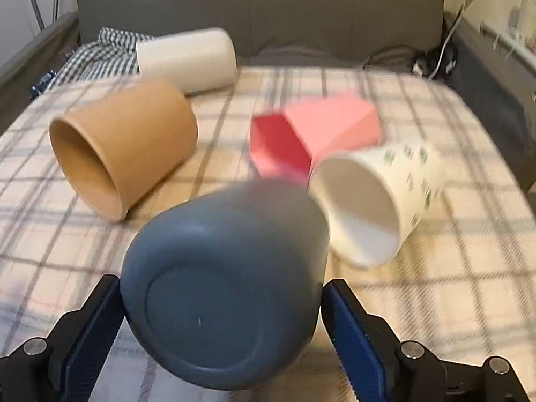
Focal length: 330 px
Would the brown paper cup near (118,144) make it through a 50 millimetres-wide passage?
no
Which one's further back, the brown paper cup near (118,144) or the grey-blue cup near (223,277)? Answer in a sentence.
Of the pair the brown paper cup near (118,144) and the grey-blue cup near (223,277), the one farther out is the brown paper cup.
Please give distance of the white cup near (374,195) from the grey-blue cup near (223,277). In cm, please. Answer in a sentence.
The segment joining the white cup near (374,195) and the grey-blue cup near (223,277) has a length of 11.7 centimetres.
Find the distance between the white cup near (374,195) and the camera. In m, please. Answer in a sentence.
In camera coordinates, the white cup near (374,195) has a depth of 0.168 metres.
